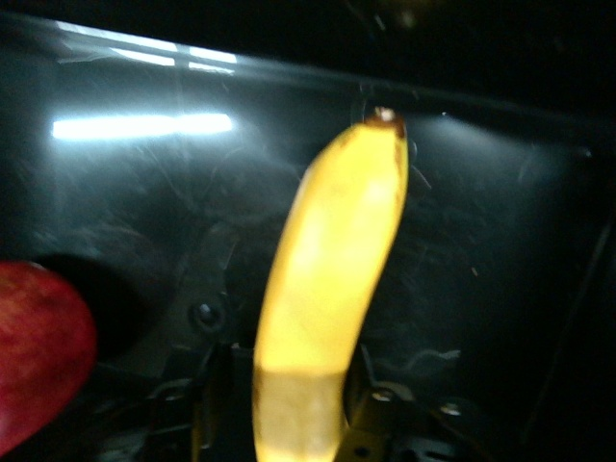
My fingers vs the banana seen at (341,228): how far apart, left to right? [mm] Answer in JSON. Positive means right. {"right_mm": 19}
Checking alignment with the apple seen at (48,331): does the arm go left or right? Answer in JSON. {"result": "left"}
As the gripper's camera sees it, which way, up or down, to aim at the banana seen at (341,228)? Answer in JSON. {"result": "up"}
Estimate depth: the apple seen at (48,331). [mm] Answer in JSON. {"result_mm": 132}
